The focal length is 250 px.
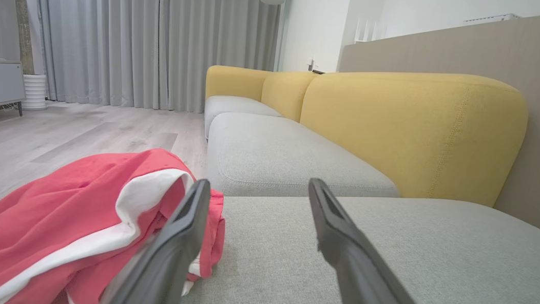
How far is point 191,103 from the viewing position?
11.565 ft

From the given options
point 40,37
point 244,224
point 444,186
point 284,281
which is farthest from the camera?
point 40,37

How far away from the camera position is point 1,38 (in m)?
2.226

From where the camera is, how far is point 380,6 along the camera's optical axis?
1887 millimetres

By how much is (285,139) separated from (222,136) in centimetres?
25.8

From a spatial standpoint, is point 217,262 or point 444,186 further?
point 444,186

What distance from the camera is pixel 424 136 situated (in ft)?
2.551

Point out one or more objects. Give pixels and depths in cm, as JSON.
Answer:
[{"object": "garment", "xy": [62, 233], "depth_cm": 18.1}]

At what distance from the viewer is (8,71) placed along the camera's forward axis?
6.448ft

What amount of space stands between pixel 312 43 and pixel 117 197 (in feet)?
8.210

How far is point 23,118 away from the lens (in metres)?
2.117

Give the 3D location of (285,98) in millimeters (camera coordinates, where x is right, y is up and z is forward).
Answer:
(121, 423, 2025)

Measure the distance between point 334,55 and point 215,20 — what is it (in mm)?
2059

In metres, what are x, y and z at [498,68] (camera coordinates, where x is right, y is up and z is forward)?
(0.795, 0.293, 0.891)

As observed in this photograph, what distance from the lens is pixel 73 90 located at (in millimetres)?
3078

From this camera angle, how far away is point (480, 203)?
793mm

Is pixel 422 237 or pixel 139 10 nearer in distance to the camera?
pixel 422 237

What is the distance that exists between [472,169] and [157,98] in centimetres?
348.9
